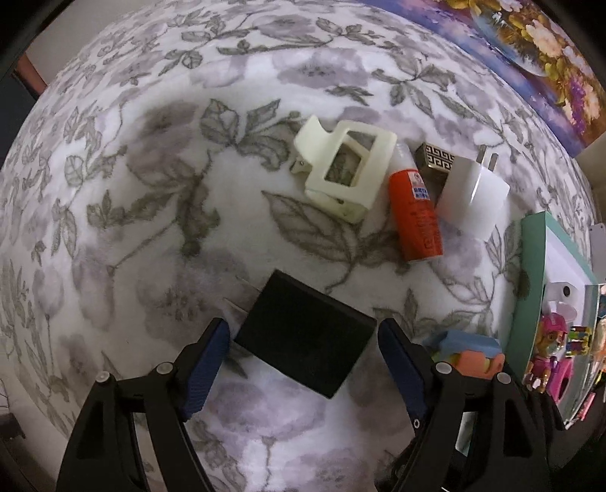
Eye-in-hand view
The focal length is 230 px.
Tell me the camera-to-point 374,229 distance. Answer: 12.9 centimeters
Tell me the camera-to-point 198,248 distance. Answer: 12.0 centimeters
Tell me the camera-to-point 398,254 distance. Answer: 12.9 centimeters
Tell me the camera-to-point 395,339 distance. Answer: 9.2 centimeters
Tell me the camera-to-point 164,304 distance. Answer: 11.5 centimeters
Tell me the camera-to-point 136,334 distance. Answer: 11.1 centimeters
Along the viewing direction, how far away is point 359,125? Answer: 11.0 centimeters
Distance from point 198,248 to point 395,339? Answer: 11.0 centimeters
